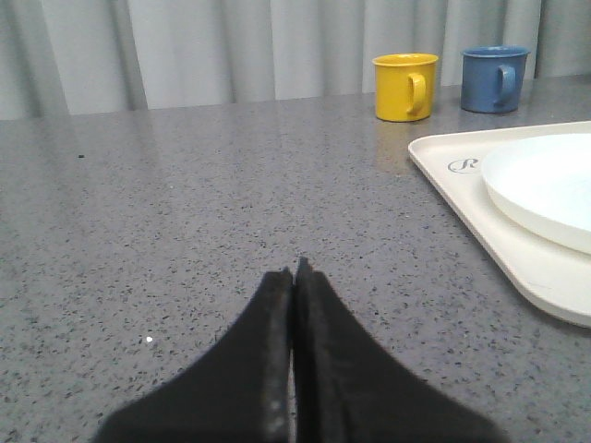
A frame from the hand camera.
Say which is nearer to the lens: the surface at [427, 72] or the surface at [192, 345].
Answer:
the surface at [192, 345]
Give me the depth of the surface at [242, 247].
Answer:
30.5 centimetres
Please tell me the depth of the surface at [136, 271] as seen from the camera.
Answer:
28.7 centimetres
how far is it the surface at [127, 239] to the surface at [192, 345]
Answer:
13.4 centimetres
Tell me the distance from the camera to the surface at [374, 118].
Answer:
58.0 centimetres
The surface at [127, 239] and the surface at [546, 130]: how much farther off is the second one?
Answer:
12.5 centimetres
